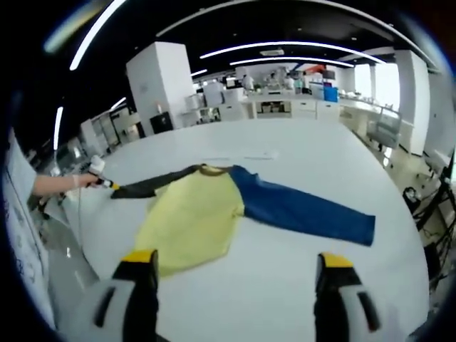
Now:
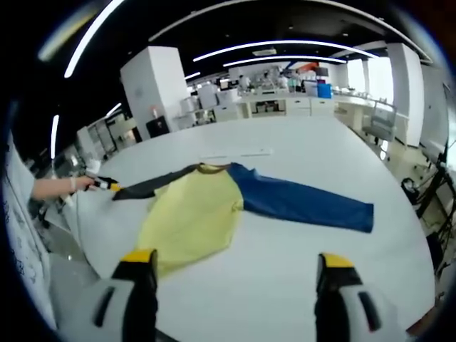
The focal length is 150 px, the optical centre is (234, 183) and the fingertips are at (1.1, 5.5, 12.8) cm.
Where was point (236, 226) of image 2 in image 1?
[236, 233]
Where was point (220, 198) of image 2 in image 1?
[221, 202]
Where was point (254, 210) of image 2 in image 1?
[254, 217]
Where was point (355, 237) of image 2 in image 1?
[355, 250]
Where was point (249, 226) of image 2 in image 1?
[249, 233]
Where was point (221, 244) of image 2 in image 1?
[220, 250]
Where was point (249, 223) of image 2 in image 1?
[249, 230]
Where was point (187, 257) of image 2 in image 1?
[184, 262]
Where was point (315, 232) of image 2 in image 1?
[316, 243]
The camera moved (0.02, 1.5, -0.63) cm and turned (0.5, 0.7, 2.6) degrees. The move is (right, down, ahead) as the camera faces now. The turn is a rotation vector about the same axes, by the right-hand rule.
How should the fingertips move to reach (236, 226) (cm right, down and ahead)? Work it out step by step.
In image 1: (236, 233)
Lens distortion: small
Corrected for the turn = (236, 233) rotated by (-0.5, -0.7, -2.6) degrees = (236, 234)
Shift in y = 234 - 226 = 8 px, too small to triangulate
Depth ≈ 29.5 cm
Right of the camera ≈ 0.4 cm
Down from the camera ≈ 8.8 cm
Offset = (right, down, depth) - fingertips = (0.4, 8.8, 29.5) - (1.1, 5.5, 12.8) = (-0.7, 3.3, 16.7) cm
Would closing now pinch that exact spot? no
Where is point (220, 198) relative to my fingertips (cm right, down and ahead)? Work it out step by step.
In image 1: (221, 202)
Lens distortion: small
Corrected for the turn = (221, 202) rotated by (-0.5, -0.7, -2.6) degrees = (220, 204)
Shift in y = 204 - 198 = 6 px, too small to triangulate
Depth ≈ 36.5 cm
Right of the camera = (x - centre x) × depth / focal length = (220 - 234) × 36.5 / 150 = -3.4 cm
Down from the camera = (y - centre y) × depth / focal length = (198 - 183) × 36.5 / 150 = 3.6 cm
Offset = (right, down, depth) - fingertips = (-3.4, 3.6, 36.5) - (1.1, 5.5, 12.8) = (-4.5, -1.9, 23.7) cm
Would closing now pinch that exact spot? no
